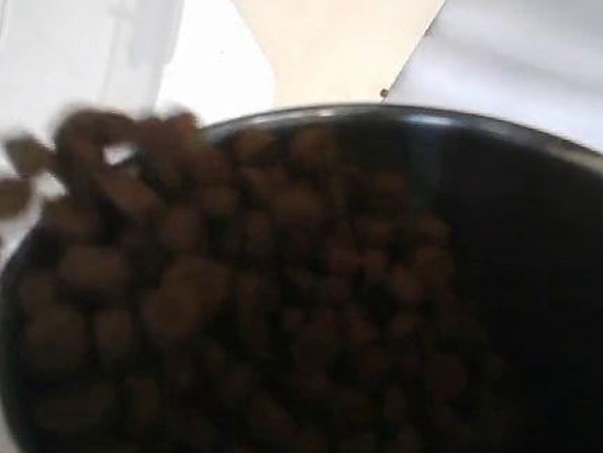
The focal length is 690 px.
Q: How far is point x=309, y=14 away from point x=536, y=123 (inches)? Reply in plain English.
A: About 9.1 in, straight-line.
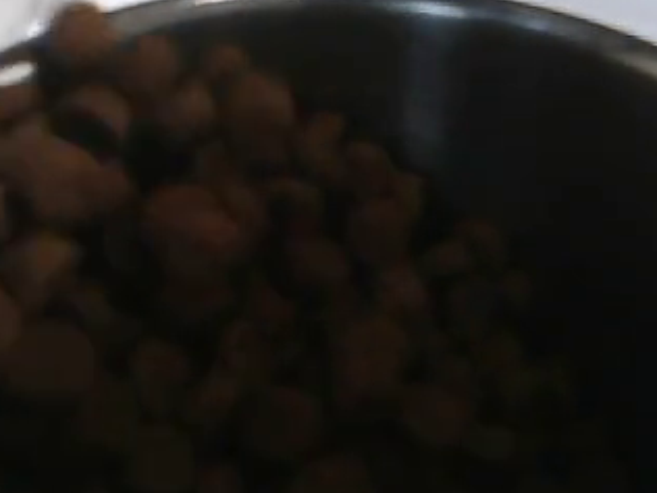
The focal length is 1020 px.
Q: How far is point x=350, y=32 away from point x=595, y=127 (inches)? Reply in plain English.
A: About 1.2 in, straight-line.
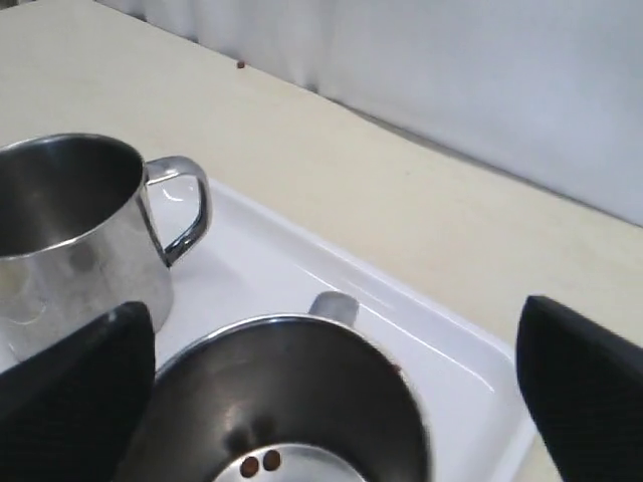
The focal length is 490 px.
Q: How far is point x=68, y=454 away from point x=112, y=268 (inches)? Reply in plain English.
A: About 5.5 in, straight-line.
